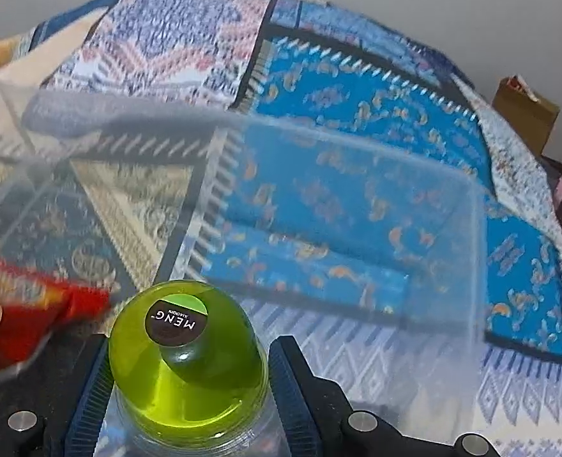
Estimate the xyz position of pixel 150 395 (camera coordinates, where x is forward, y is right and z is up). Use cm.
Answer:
(9.3, -3.3, -4.4)

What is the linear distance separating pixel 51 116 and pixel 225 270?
0.656ft

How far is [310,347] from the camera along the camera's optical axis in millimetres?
176

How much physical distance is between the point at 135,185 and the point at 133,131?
47 mm

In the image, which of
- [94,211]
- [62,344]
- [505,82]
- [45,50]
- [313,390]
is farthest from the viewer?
[505,82]

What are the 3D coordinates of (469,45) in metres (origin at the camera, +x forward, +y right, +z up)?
(1.102, 0.655, 0.591)

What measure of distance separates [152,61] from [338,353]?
10.95 inches

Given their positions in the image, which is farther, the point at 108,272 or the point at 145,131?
the point at 145,131

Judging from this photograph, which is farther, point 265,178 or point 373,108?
point 373,108

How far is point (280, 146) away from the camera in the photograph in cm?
23.9

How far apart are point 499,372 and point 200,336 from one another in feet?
0.568

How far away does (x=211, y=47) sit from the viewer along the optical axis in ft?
1.031

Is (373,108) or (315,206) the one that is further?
(373,108)

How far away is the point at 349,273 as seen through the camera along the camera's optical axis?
0.202 m

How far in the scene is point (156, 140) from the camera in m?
0.244

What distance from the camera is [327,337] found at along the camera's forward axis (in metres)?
0.181

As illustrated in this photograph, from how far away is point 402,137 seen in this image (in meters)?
0.308

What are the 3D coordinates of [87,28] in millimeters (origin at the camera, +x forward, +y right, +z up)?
(329, -183, 208)

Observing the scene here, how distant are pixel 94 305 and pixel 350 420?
0.132 m

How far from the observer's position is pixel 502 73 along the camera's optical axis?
45.21 inches

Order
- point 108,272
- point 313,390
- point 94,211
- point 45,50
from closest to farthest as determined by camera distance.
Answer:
point 313,390
point 108,272
point 94,211
point 45,50

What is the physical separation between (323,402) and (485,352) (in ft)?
0.476

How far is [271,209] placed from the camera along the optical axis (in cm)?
21.9
